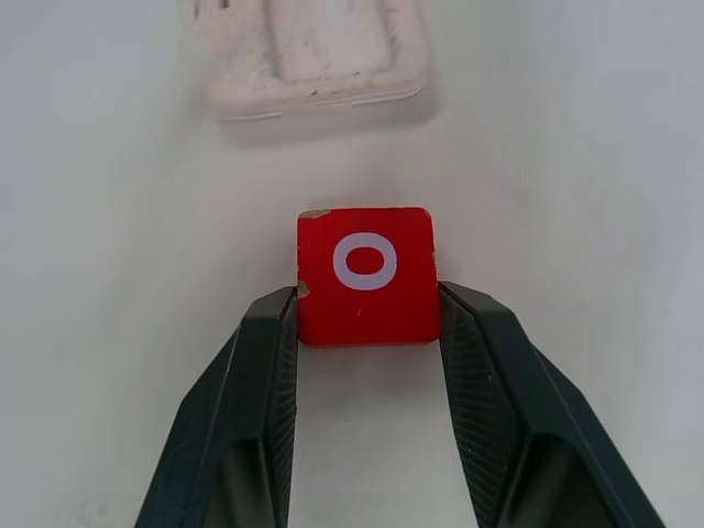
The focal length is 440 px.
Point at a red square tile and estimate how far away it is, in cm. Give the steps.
Pixel: (365, 276)
Edges: (298, 278), (436, 274)
Size in pixels = √((436 − 298)² + (278 − 274)²) = 138 px
Real size ≈ 3.1 cm
Depth = focal length × real size / size in pixels = 440 × 3.1 / 138 = 9.9 cm
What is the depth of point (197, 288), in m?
0.12
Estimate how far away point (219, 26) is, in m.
0.12
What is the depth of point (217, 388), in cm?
6.5
